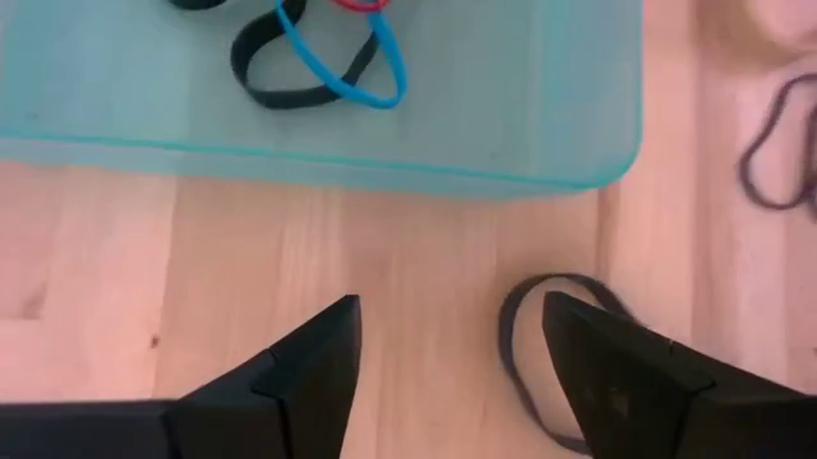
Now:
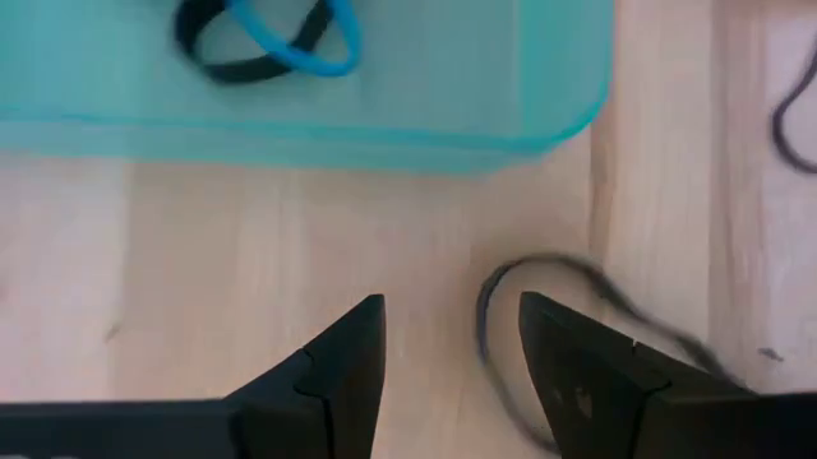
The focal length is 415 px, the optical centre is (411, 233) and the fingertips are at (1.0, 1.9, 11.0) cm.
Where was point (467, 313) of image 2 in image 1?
[490, 325]
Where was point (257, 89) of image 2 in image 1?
[304, 116]
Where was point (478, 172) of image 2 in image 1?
[503, 202]
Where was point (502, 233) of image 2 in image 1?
[523, 257]
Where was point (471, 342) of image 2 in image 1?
[496, 352]
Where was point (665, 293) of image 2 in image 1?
[657, 308]
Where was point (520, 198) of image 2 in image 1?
[539, 226]
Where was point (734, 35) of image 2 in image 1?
[712, 93]
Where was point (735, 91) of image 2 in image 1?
[712, 140]
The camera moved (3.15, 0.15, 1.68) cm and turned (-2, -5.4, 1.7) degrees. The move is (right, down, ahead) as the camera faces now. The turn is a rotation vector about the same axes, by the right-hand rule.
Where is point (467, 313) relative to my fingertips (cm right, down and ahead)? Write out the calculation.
In image 1: (490, 325)
Lens distortion: small
Corrected for the turn = (490, 325) rotated by (2, 5.4, -1.7) degrees = (533, 309)
Disparity in x = 533 − 467 = 66 px
Pixels from centre = 533 − 411 = 122 px
Depth = (focal length × move right − pixels from centre × move ahead) ÷ disparity = (415 × 3.15 − 122 × 1.68) ÷ 66 = (1307.25 − 204.96) ÷ 66 = 1102.29 ÷ 66 = 16.7 cm
Right of the camera = (x − centre x) × depth ÷ focal length = (467 − 411) × 16.7 ÷ 415 = 2.3 cm
Down from the camera = (y − centre y) × depth ÷ focal length = (313 − 233) × 16.7 ÷ 415 = 3.2 cm
Offset = (right, down, depth) − fingertips = (2.3, 3.2, 16.7) − (1.0, 1.9, 11.0) = (1.3, 1.3, 5.7) cm
Between the fingers? no
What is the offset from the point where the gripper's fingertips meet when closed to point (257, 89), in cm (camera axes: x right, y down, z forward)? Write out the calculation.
In image 1: (304, 116)
Lens distortion: small
Corrected for the turn = (304, 116) rotated by (2, 5.4, -1.7) degrees = (340, 105)
Disparity in x = 340 − 257 = 83 px
Pixels from centre = 340 − 411 = -71 px
Depth = (focal length × move right − pixels from centre × move ahead) ÷ disparity = (415 × 3.15 − (-71) × 1.68) ÷ 83 = (1307.25 − (-119.28)) ÷ 83 = 1426.53 ÷ 83 = 17.2 cm
Right of the camera = (x − centre x) × depth ÷ focal length = (257 − 411) × 17.2 ÷ 415 = -6.4 cm
Down from the camera = (y − centre y) × depth ÷ focal length = (89 − 233) × 17.2 ÷ 415 = -6.0 cm
Offset = (right, down, depth) − fingertips = (-6.4, -6.0, 17.2) − (1.0, 1.9, 11.0) = (-7.4, -7.9, 6.2) cm
Between the fingers? no
